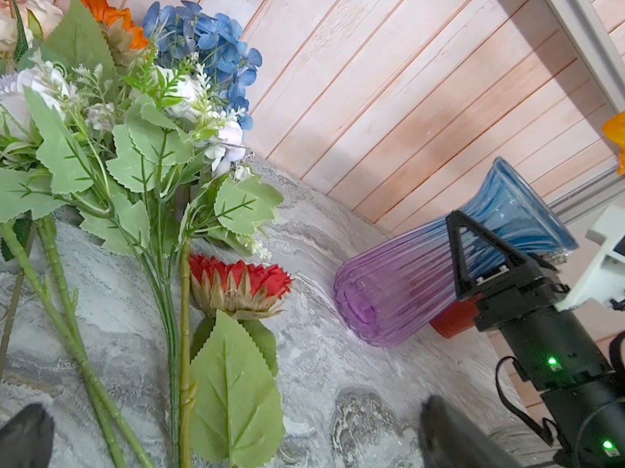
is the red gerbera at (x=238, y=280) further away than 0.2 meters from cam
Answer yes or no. Yes
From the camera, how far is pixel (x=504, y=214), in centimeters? 38.8 centimeters
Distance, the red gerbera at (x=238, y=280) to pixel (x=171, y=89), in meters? 0.137 meters
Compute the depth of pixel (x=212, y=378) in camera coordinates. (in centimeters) 25.8 centimeters
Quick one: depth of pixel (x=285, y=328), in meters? 0.382 meters
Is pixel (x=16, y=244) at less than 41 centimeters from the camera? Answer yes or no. Yes
